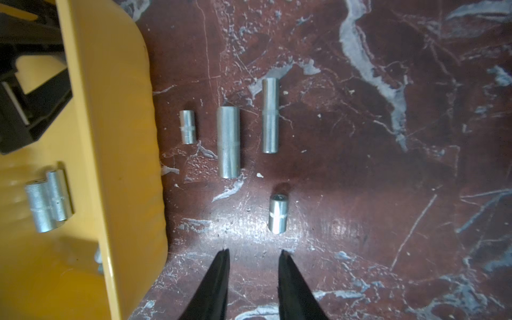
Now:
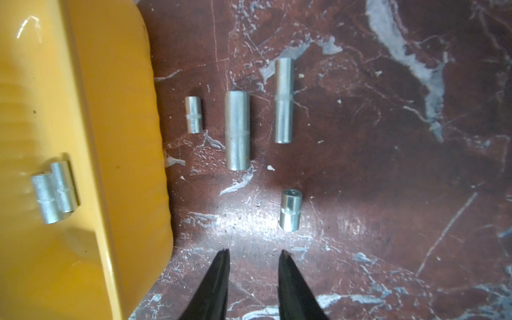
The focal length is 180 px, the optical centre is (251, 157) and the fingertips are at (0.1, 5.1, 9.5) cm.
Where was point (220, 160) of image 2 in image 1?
[213, 169]
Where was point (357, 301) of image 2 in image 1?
[340, 296]
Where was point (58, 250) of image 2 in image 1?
[50, 258]
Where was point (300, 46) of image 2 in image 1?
[284, 66]
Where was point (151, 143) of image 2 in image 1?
[149, 154]
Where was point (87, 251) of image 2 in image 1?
[78, 259]
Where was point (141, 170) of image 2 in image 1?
[138, 179]
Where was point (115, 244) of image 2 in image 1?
[116, 249]
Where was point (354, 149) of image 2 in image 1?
[333, 158]
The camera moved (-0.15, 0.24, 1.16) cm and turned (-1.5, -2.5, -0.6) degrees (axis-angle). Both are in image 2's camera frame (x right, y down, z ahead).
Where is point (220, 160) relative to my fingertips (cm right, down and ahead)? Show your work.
Match in image 1: (213, 169)
Lens distortion: small
Without the rotation = (213, 169) rotated by (1.5, 2.5, 0.6) degrees = (221, 164)
Parallax in y = 164 - 160 = 4 px, too small to triangulate
Depth by eye ≈ 14.0 cm
Right of the camera = (x - centre x) · depth / focal length = (220 - 251) · 14.0 / 180 = -2.4 cm
Down from the camera = (y - centre y) · depth / focal length = (160 - 157) · 14.0 / 180 = 0.2 cm
Offset = (right, down, depth) - fingertips = (-2.4, 0.2, 14.0) - (0.1, 5.1, 9.5) = (-2.5, -4.9, 4.5) cm
Is that point where the fingertips would close? no
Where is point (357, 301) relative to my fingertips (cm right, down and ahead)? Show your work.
Match in image 1: (340, 296)
Lens distortion: small
Without the rotation = (340, 296) rotated by (1.5, 2.5, 0.6) degrees = (347, 293)
Parallax in x = 347 - 357 = -10 px
Pixels from centre = 347 - 251 = 96 px
Depth = (focal length · move right - pixels from centre · move ahead) / parallax = (180 · (-0.15) - 96 · 1.16) / (-10) = (-27 - 111.36) / (-10) = -138.36 / (-10) = 13.8 cm
Right of the camera ≈ 8.1 cm
Down from the camera ≈ 10.3 cm
Offset = (right, down, depth) - fingertips = (8.1, 10.3, 13.8) - (0.1, 5.1, 9.5) = (8.0, 5.2, 4.3) cm
Is that point where the fingertips would close? no
